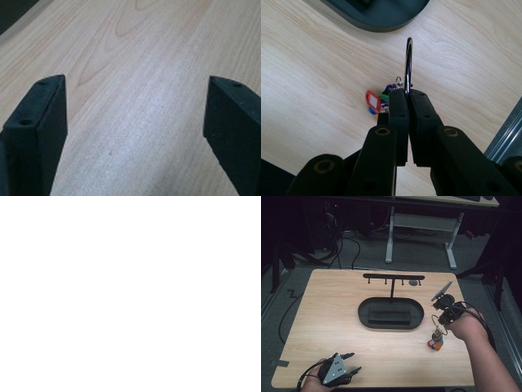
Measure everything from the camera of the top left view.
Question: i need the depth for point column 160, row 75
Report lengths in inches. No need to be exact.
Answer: 7 inches

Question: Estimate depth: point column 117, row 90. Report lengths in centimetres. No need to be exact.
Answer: 17 centimetres

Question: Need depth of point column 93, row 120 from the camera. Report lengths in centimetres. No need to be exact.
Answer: 16 centimetres

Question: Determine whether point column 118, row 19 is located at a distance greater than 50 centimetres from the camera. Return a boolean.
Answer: False

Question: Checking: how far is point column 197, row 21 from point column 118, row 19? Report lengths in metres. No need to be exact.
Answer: 0.06 metres

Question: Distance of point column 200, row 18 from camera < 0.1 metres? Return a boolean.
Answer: False

